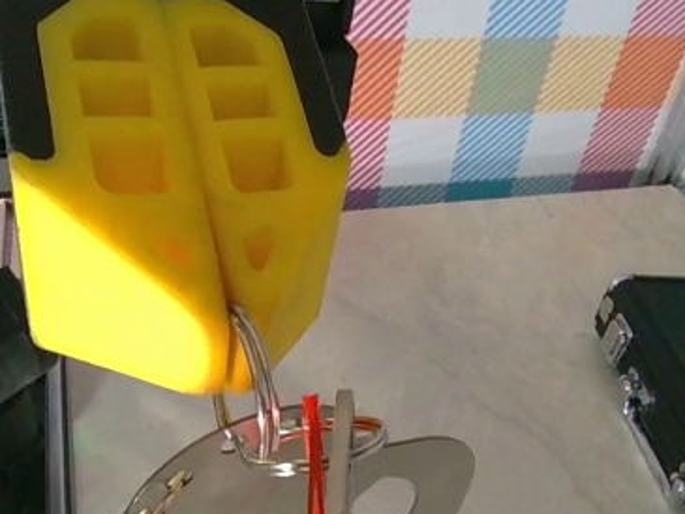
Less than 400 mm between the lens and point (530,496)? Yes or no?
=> no
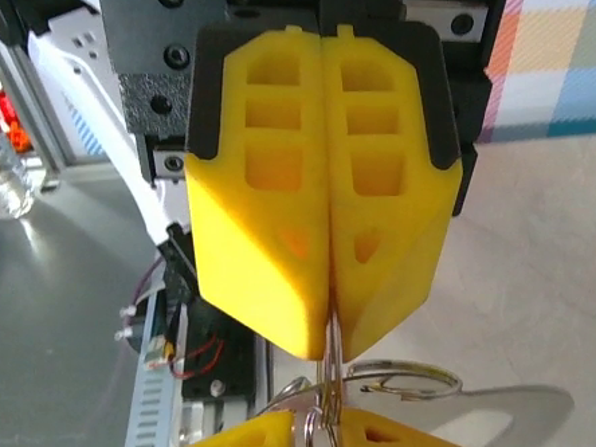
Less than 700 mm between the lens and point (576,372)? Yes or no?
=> yes
